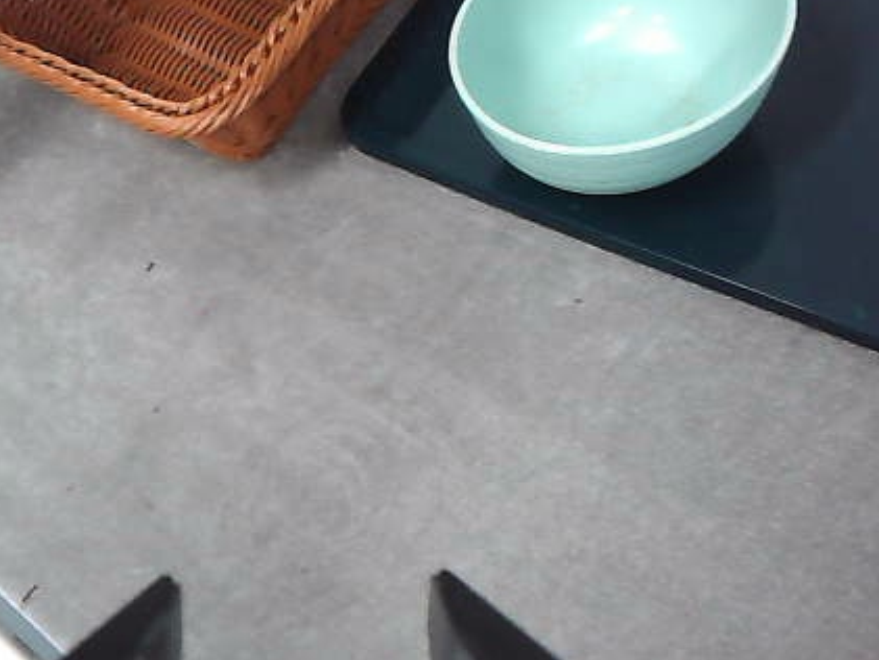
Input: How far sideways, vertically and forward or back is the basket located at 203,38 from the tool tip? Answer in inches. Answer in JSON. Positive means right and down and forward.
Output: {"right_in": -2.0, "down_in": -2.4, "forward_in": 16.6}
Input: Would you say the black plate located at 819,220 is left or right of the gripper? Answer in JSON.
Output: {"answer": "right"}
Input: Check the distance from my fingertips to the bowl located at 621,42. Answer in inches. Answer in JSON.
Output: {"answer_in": 13.8}
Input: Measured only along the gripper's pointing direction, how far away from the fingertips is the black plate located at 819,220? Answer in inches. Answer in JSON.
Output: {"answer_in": 9.4}
